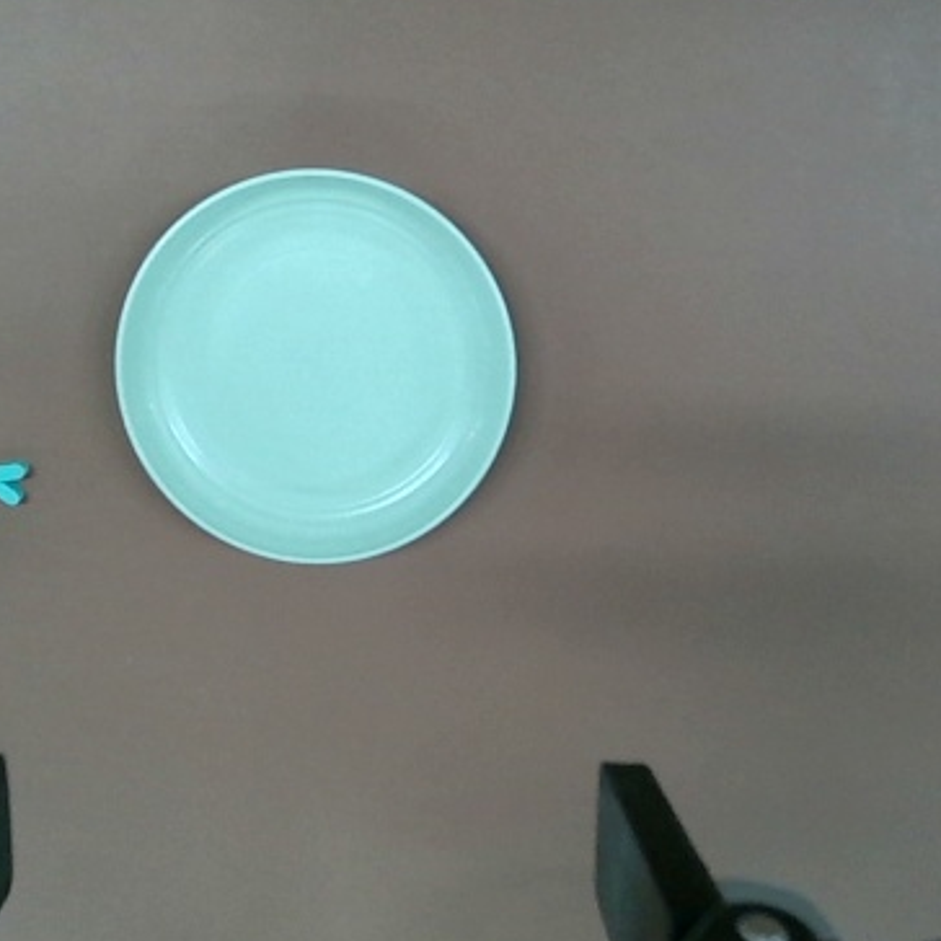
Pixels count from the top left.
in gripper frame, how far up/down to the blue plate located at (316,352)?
up: 53 millimetres
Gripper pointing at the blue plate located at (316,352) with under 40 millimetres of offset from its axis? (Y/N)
N
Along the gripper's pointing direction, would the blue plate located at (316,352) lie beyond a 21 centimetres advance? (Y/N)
Y
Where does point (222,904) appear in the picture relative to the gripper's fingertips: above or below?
below
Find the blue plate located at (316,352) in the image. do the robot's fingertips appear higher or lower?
lower
